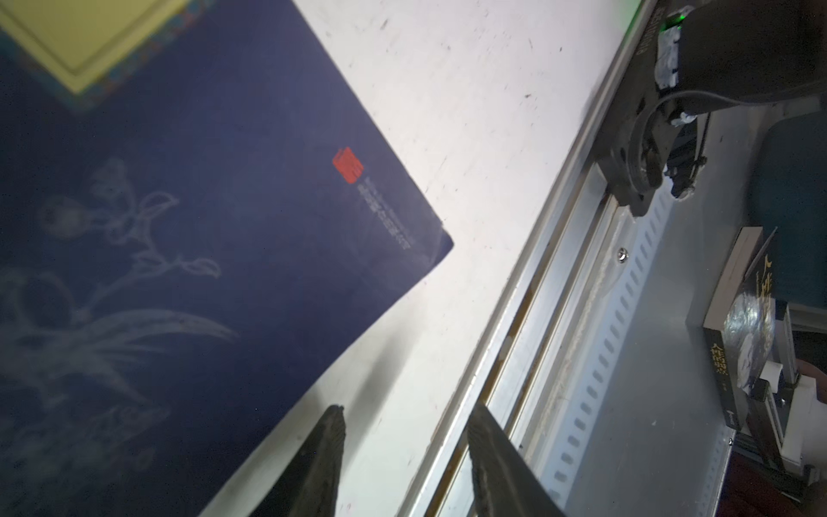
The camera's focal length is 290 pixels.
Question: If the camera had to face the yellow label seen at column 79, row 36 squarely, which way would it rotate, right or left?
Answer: left

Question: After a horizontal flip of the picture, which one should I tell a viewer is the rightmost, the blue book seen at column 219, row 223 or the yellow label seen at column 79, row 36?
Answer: the yellow label

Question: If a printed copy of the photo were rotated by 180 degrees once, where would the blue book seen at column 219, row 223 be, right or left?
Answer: right

